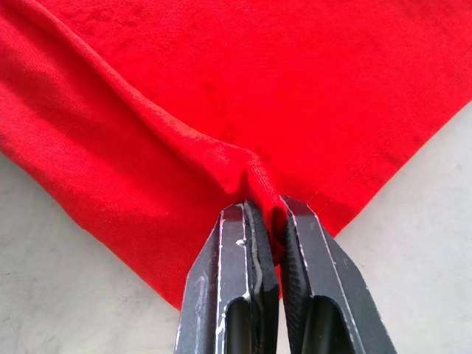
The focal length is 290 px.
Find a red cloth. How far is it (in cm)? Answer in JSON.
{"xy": [317, 96], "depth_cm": 12.3}
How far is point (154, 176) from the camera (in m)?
0.11
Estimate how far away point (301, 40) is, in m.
0.13
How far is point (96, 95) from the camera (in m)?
0.11
